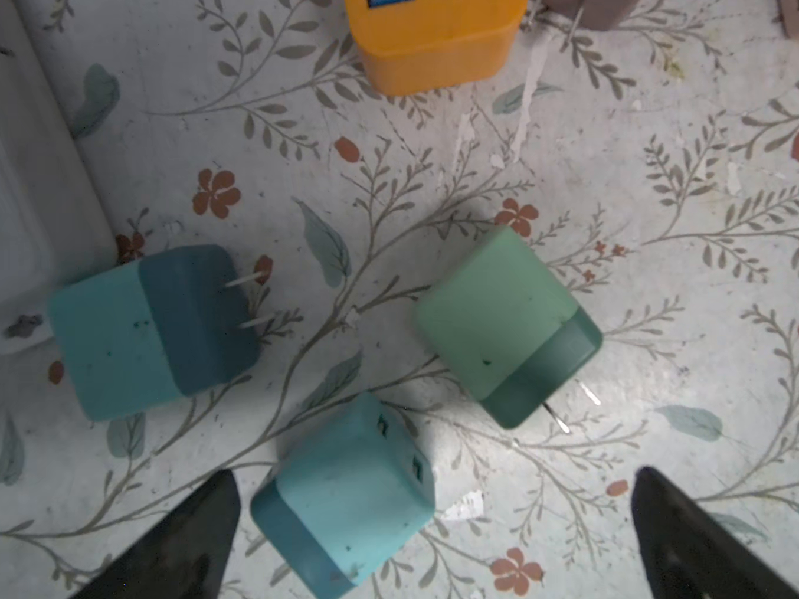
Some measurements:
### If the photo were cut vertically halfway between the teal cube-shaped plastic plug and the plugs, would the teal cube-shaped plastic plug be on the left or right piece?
Left.

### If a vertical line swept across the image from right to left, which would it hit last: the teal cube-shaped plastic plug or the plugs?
The teal cube-shaped plastic plug.

